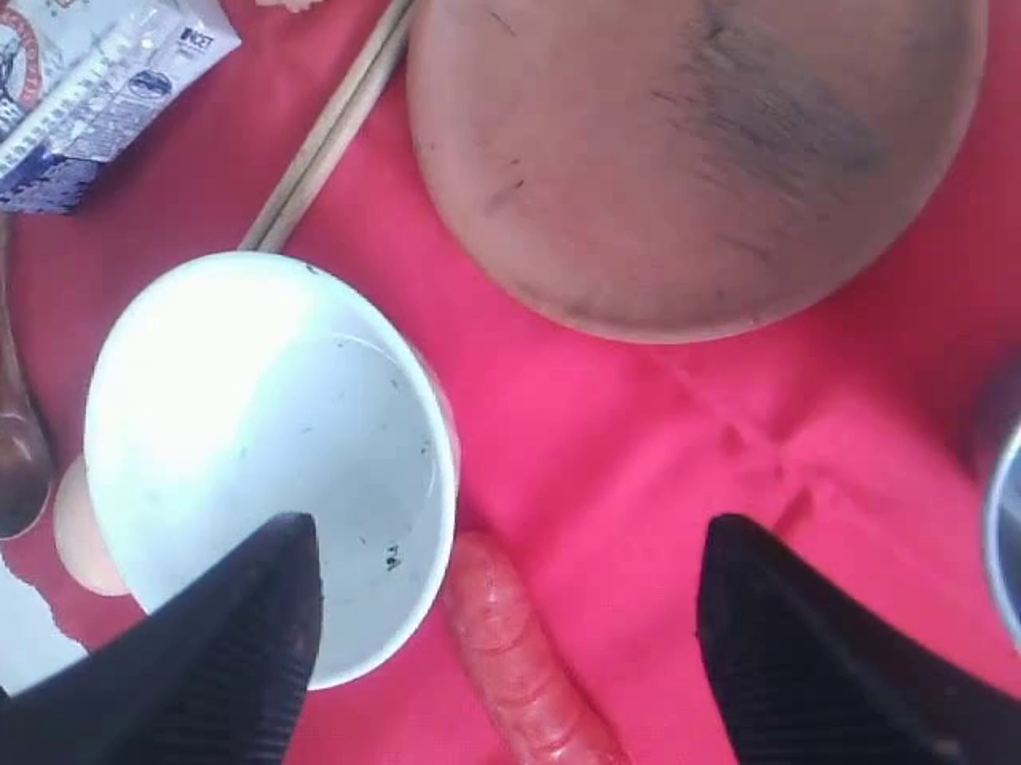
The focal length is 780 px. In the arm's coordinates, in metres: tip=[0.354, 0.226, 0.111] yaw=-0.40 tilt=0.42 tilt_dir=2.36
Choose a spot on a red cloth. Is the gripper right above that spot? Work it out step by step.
Red cloth: at (820, 426)
Spot straight below the gripper: (666, 390)
Offset right in the image: about 0.042 m
Offset up in the image: about -0.005 m
Image right, in the arm's axes = (cos(yaw), sin(yaw)) = (cos(-0.40), sin(-0.40)) = (0.921, -0.389)
Image up, in the arm's axes = (-sin(yaw), cos(yaw)) = (0.389, 0.921)
Move = offset right * image right + offset up * image up = 0.042 * (0.921, -0.389) + (-0.005) * (0.389, 0.921) = (0.037, -0.021) m
Goal = tip + move = (0.354, 0.226) + (0.037, -0.021) = (0.391, 0.205) m
Distance to move = sqrt(0.037^2 + (-0.021)^2) = 0.043 m
Lined up (within 0.02 m)? 0.043 >= 0.02, so no
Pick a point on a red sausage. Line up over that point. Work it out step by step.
Red sausage: at (533, 702)
Spot straight below the gripper: (666, 390)
Offset right in the image: about -0.029 m
Offset up in the image: about -0.091 m
Image right, in the arm's axes = (cos(yaw), sin(yaw)) = (cos(-0.40), sin(-0.40)) = (0.921, -0.389)
Image up, in the arm's axes = (-sin(yaw), cos(yaw)) = (0.389, 0.921)
Move = offset right * image right + offset up * image up = -0.029 * (0.921, -0.389) + (-0.091) * (0.389, 0.921) = (-0.062, -0.073) m
Goal = tip + move = (0.354, 0.226) + (-0.062, -0.073) = (0.292, 0.153) m
Distance to move = sqrt((-0.062)^2 + (-0.073)^2) = 0.096 m
Lined up before moving (within 0.02 m)? 0.096 >= 0.02, so no
